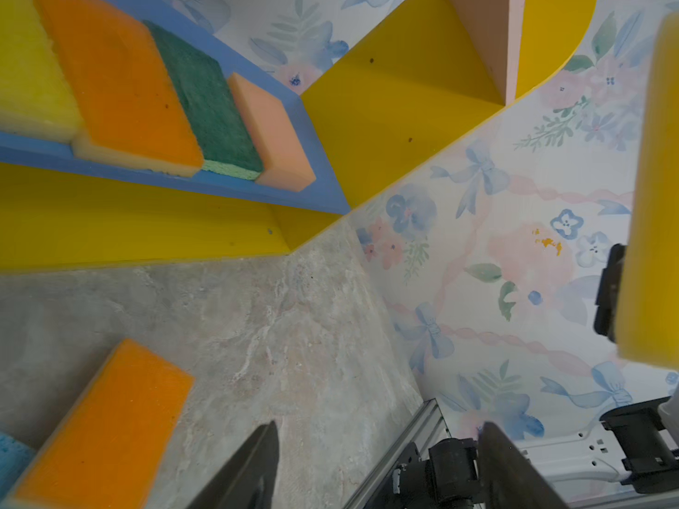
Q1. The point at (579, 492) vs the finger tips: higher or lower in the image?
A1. In the image, the point at (579, 492) appears lower than the finger tips.

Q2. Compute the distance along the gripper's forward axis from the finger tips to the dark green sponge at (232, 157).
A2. Estimated 0.209 m.

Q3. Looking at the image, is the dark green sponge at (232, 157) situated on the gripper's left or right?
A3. That's left.

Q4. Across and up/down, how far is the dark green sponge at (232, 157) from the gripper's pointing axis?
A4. It's 0.118 m to the left and 0.043 m up.

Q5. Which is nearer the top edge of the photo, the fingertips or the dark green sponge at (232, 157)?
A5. The dark green sponge at (232, 157) is nearer the top of the photo than the fingertips.

